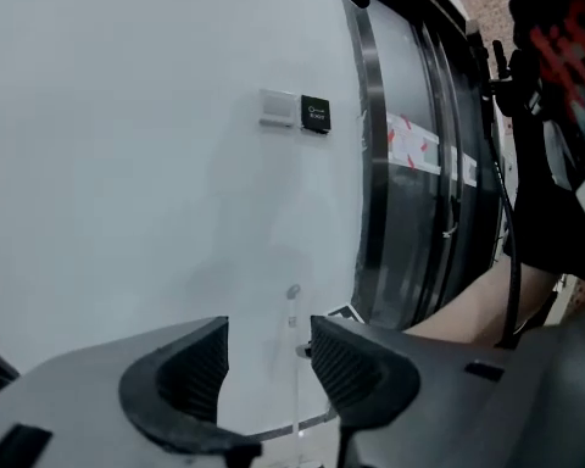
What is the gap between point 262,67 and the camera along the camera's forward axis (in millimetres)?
347

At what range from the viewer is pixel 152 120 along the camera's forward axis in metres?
0.28

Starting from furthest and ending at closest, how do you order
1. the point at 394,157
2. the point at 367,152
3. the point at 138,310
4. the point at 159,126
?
the point at 394,157 → the point at 367,152 → the point at 138,310 → the point at 159,126

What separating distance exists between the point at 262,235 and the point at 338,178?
25.7 centimetres

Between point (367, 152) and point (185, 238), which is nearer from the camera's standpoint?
point (185, 238)

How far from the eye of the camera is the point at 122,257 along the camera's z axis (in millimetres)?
296

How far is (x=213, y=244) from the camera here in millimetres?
382

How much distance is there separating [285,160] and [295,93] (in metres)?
0.18

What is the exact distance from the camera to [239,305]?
0.43 meters

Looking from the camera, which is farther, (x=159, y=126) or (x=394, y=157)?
(x=394, y=157)

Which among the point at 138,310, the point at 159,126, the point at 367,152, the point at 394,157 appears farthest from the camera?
the point at 394,157

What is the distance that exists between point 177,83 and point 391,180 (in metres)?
0.91

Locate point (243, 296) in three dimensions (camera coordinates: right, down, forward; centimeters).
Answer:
(-12.1, 15.8, 43.3)

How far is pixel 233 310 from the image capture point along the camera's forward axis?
16.82 inches

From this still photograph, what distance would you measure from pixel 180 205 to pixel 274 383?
0.65 metres

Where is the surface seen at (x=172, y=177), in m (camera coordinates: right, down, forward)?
(-0.243, -0.118, 0.320)

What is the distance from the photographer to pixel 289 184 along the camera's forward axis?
434 millimetres

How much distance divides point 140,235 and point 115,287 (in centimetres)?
14.1

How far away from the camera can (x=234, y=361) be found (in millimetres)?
457

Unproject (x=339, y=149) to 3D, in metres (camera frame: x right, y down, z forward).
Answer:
(0.131, -0.230, 0.474)

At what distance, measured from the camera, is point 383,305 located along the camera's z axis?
39.73 inches

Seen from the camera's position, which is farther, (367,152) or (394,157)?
(394,157)

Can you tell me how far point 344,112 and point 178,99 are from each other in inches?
16.58
